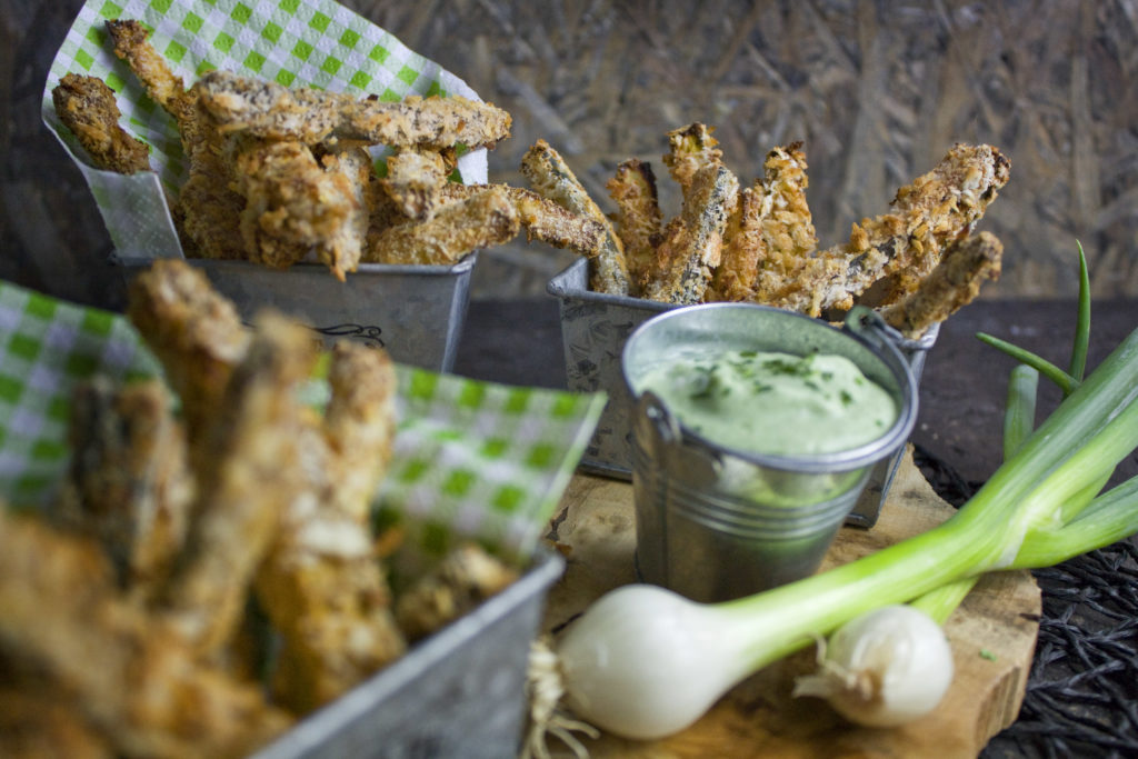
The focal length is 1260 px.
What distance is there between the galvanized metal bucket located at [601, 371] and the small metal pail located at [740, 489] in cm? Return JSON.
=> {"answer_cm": 10.7}
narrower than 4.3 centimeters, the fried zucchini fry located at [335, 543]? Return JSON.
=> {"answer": true}
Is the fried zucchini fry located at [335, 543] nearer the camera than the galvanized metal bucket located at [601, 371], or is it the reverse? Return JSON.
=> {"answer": "fried zucchini fry"}
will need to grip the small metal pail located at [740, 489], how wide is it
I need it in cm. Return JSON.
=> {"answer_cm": 6.6}
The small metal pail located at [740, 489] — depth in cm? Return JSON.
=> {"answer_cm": 29.8}
